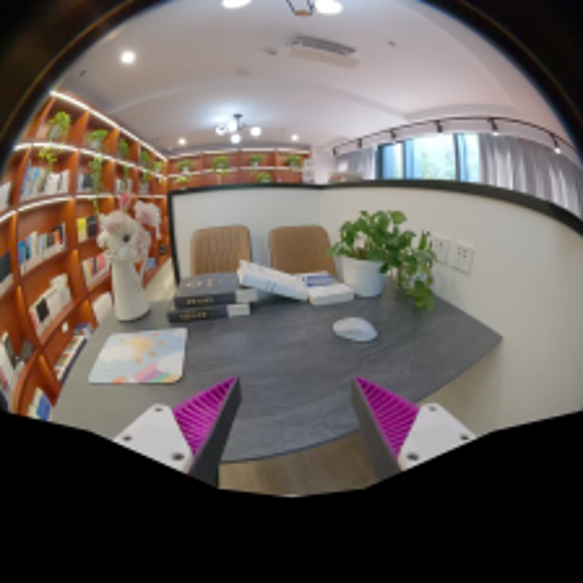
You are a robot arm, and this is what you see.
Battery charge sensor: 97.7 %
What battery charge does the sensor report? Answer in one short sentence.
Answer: The battery charge is 97.7 %.
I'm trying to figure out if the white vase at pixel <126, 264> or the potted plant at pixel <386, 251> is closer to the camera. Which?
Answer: It looks like the white vase is nearer.
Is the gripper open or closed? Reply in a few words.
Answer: Open, holding nothing
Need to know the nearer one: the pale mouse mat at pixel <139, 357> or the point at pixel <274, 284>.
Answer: The pale mouse mat is in front.
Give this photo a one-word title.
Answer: Workspace
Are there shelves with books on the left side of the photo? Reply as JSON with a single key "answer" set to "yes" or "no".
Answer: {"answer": "yes"}
